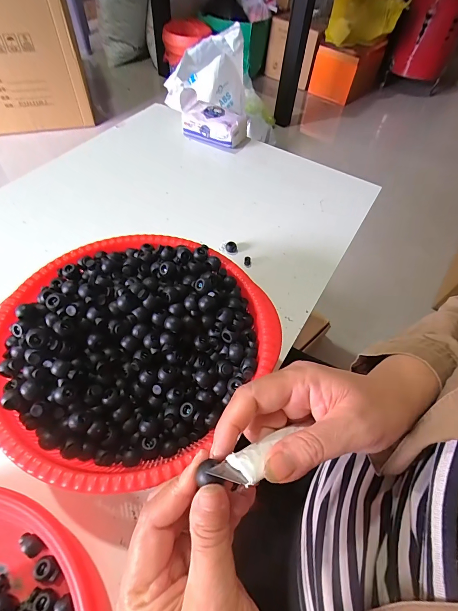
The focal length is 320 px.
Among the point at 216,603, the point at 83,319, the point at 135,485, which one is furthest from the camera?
the point at 83,319

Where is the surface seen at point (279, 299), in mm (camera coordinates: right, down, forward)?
(65, -8, 412)

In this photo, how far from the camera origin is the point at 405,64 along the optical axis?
5.735 ft

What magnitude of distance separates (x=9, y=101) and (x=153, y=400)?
168.6cm

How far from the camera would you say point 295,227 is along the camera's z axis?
1.613 feet

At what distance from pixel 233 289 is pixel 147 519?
19.6cm

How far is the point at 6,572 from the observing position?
241 millimetres

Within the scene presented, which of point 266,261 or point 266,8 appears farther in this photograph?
point 266,8

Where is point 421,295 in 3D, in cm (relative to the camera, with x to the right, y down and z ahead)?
(119.2, -6.3, 195.4)

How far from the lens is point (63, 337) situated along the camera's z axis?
25.5 cm

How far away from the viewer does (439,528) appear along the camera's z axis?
0.514 ft

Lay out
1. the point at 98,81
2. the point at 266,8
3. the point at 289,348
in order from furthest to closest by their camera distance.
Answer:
the point at 98,81
the point at 266,8
the point at 289,348

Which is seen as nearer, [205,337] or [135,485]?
[135,485]

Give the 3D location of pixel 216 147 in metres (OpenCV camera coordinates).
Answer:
(-0.024, -0.301, 0.602)

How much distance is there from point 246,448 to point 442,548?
102 mm

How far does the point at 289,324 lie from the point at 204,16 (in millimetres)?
2076

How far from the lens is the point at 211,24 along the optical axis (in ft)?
5.767

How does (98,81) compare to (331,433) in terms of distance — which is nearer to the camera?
(331,433)

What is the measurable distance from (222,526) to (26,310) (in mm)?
226

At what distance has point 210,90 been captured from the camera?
47.85 inches

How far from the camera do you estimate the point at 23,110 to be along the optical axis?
1.394 metres

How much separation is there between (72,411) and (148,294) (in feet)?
0.362

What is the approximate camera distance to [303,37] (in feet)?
5.742
